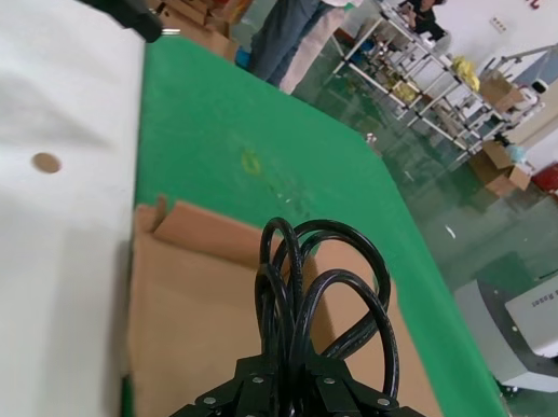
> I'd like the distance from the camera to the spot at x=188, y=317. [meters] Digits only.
0.39
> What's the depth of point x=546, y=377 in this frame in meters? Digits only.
2.09
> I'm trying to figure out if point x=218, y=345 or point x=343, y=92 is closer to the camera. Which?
point x=218, y=345
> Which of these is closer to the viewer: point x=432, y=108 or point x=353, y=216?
point x=353, y=216
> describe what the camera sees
A black gripper with a looped black cable is over an open cardboard box on a green surface, with a white tabletop on the left and people, a metal-frame rack and more boxes in the background.
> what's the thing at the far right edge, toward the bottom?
a white and dark grey machine
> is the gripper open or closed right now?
It looks closed, with the black cable bunched up at the jaws.
